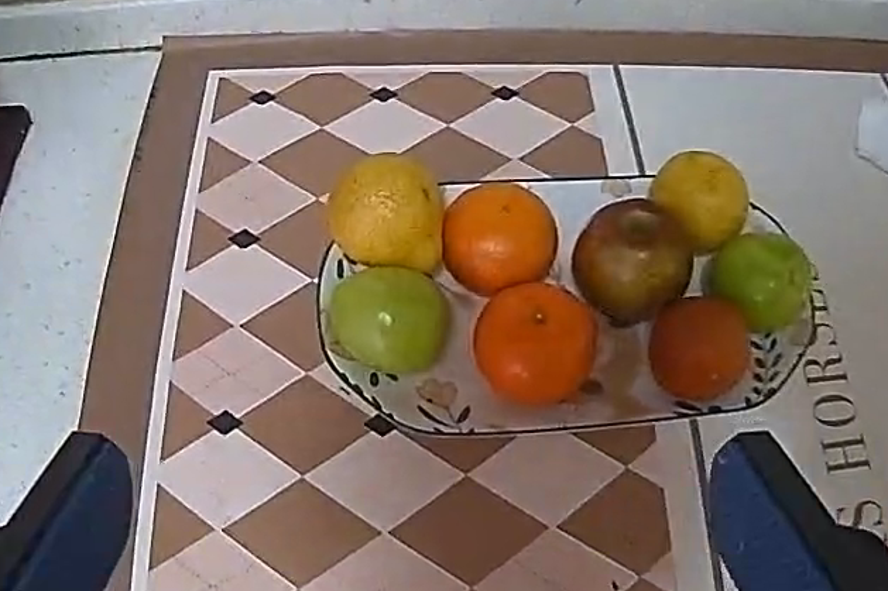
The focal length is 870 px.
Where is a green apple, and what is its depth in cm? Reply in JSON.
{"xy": [390, 318], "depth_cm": 42.5}
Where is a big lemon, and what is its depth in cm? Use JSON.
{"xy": [381, 209], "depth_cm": 43.9}
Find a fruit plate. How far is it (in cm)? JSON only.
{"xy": [445, 401], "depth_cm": 44.3}
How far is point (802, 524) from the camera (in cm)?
8.9
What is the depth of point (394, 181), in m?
0.444
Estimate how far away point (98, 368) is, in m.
0.463
